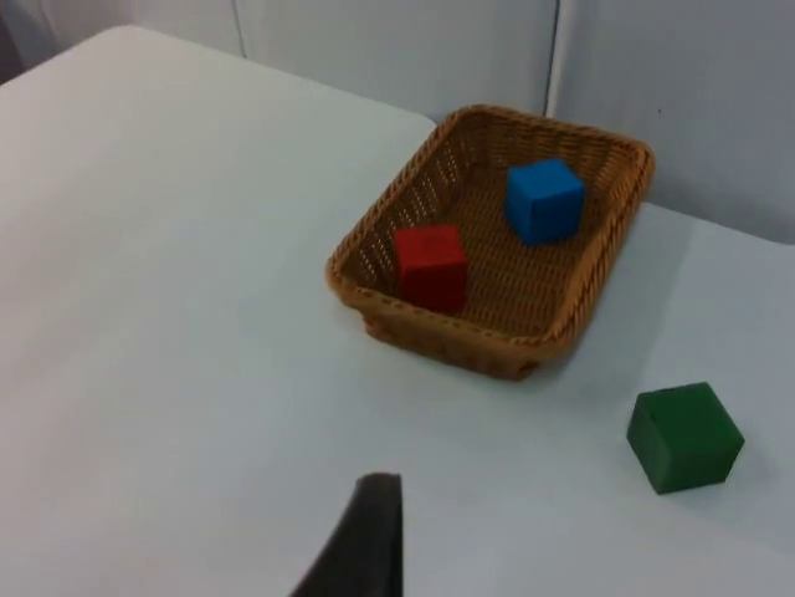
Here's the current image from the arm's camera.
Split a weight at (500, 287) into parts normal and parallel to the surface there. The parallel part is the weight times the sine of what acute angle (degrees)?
0 degrees
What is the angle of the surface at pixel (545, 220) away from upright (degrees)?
1 degree
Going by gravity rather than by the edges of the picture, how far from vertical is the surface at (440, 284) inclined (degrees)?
1 degree
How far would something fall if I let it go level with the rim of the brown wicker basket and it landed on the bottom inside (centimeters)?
6 centimeters
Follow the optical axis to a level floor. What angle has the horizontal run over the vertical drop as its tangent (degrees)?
46 degrees
